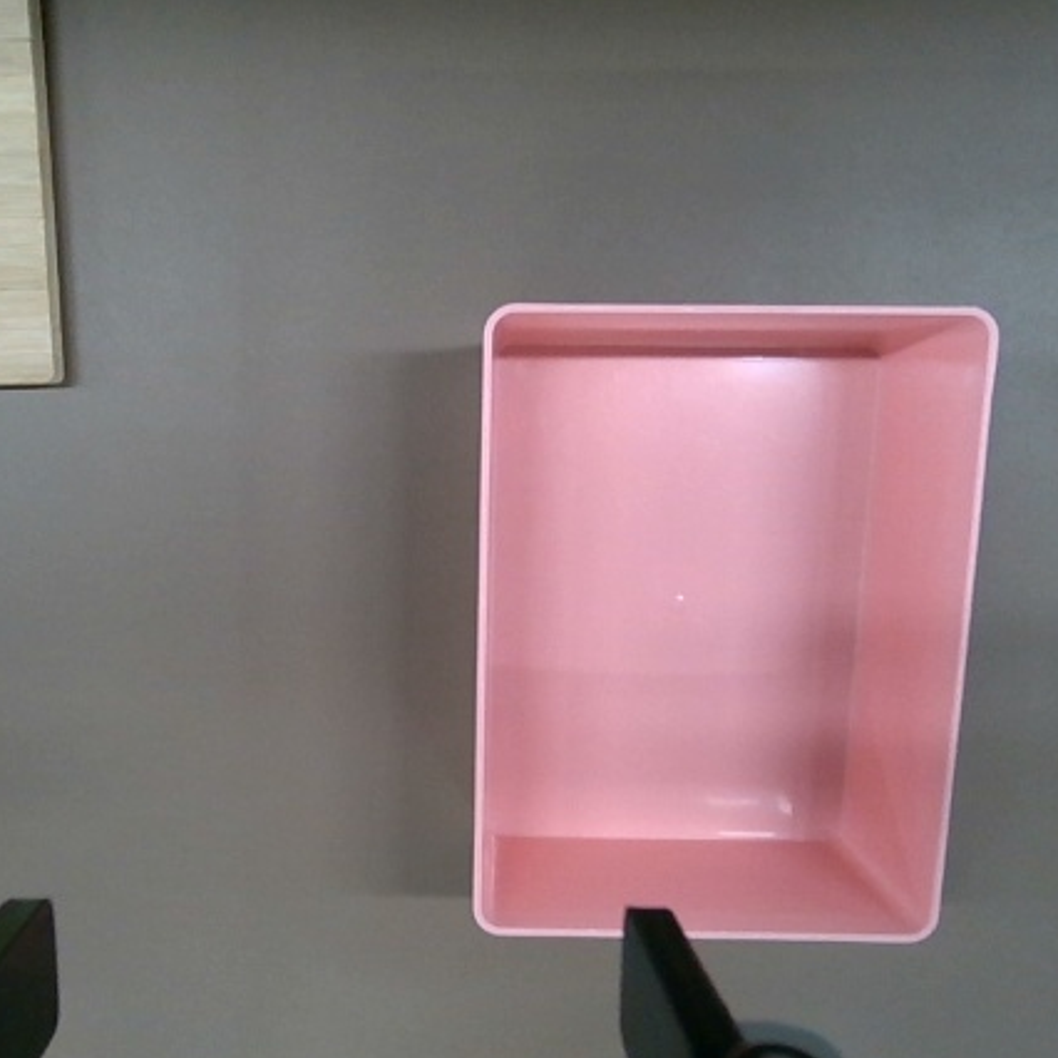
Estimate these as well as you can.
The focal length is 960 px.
estimated depth of the salmon-pink bin at [733, 495]	22.3 inches
estimated width of the salmon-pink bin at [733, 495]	10.2 inches
